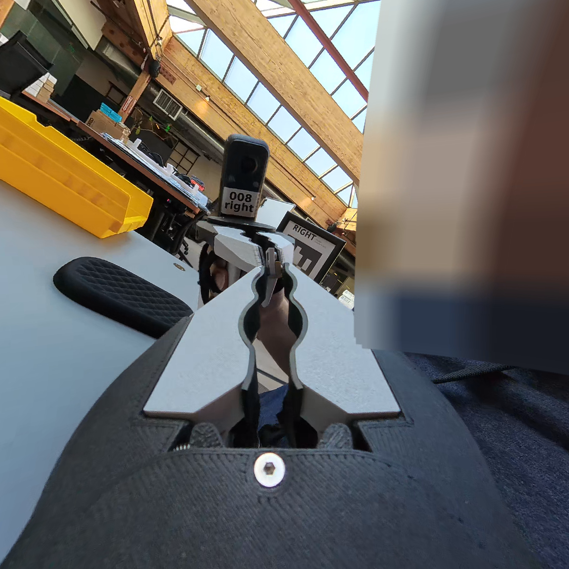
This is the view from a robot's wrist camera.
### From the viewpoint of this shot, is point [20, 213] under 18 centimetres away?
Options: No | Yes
No

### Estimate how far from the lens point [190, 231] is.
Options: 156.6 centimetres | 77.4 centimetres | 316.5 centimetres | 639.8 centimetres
316.5 centimetres

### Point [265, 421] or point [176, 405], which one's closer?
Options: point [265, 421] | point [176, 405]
point [176, 405]

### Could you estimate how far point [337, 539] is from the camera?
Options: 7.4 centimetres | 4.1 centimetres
4.1 centimetres

